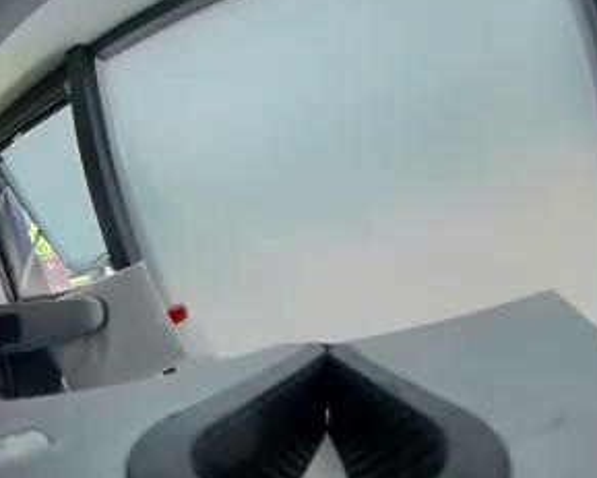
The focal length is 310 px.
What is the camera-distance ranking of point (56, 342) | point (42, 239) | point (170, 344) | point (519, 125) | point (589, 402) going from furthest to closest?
point (42, 239) > point (519, 125) > point (589, 402) > point (170, 344) > point (56, 342)

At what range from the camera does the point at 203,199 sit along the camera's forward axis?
1.00m

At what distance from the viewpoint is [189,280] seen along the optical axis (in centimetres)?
109.5

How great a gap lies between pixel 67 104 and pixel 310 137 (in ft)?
3.02

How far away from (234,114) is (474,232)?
2.651 ft

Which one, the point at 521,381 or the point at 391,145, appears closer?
the point at 521,381

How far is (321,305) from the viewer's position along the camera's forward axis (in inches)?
39.74

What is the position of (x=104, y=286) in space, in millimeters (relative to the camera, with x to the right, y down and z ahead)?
(-145, 38, 219)

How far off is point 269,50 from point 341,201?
503 mm

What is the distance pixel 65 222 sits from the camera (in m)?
1.18

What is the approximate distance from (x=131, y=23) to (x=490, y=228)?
1.32 meters

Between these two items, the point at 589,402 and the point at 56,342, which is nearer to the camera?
the point at 56,342

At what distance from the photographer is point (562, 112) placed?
0.68 metres

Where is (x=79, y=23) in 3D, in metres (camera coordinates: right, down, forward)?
(-0.705, -0.634, 0.736)

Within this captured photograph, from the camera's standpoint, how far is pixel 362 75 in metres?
0.79

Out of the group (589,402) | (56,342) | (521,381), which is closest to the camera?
(56,342)

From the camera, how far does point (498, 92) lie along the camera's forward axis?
713 mm

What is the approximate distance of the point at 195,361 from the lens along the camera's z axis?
0.44m

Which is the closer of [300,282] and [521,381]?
[521,381]

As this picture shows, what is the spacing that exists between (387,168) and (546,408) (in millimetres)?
687

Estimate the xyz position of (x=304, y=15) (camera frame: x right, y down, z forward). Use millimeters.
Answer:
(6, -647, 770)

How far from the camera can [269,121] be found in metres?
0.88

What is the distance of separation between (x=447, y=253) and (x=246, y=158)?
2.206ft
